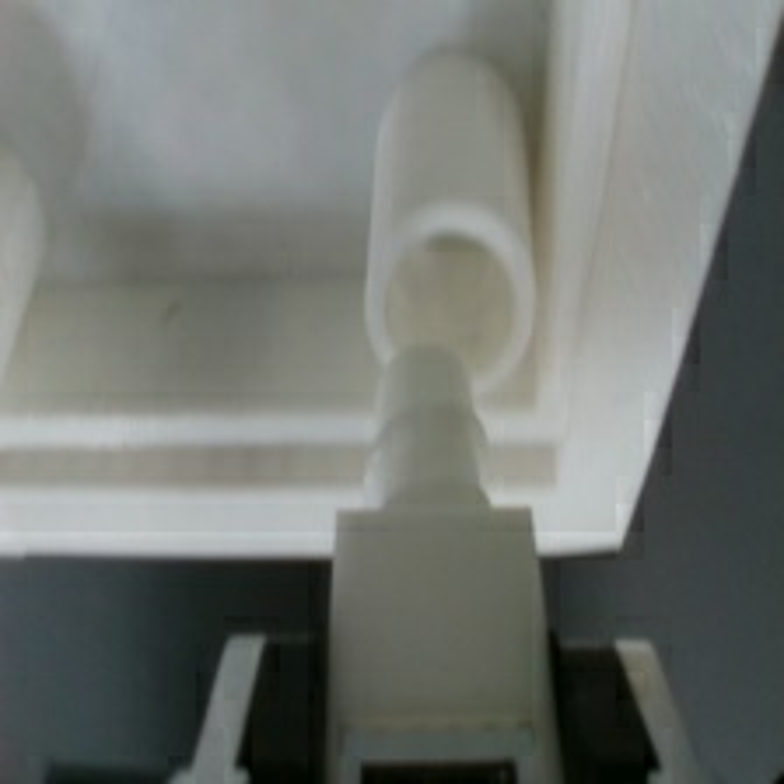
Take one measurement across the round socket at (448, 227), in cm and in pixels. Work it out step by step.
True size ≈ 2.9 cm
Endpoints: (372, 227), (530, 227)
Size in the image = 530 - 372 = 158 px
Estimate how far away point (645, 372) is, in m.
0.11
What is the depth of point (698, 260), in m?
0.10
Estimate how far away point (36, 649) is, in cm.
27.5
